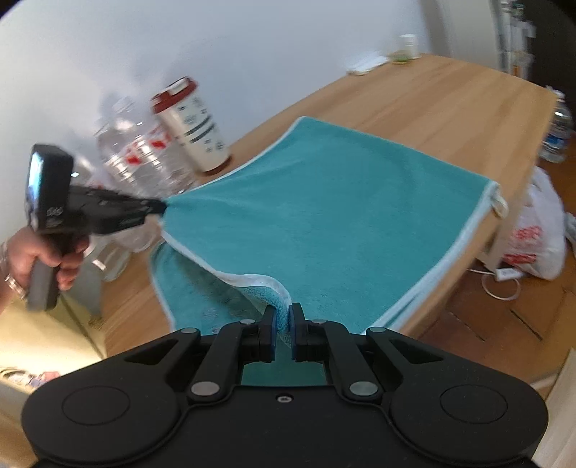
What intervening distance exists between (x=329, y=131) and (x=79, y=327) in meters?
0.551

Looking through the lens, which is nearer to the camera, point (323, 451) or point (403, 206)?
point (323, 451)

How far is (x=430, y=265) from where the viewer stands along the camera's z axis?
0.767ft

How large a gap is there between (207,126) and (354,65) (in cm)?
45.5

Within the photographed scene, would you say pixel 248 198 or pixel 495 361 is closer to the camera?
pixel 248 198

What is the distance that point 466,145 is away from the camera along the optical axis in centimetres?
31.1

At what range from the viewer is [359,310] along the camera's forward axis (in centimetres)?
23.8

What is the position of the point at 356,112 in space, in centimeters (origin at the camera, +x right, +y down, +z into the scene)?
(14.7, -25.8, 46.3)

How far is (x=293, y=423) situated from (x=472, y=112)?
533 mm

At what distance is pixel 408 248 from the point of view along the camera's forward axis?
25.5cm

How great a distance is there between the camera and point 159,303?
0.358 m

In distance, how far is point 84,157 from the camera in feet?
1.328

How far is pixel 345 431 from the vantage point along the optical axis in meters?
0.043

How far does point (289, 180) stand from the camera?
38.6 centimetres

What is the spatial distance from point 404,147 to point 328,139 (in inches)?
5.12

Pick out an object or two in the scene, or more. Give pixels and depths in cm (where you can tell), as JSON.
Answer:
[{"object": "plastic bag", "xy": [532, 233]}, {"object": "towel", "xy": [342, 215], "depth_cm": 31.5}]

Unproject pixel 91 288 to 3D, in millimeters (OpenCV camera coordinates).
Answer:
(-474, 109, 548)

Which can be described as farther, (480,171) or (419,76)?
(419,76)
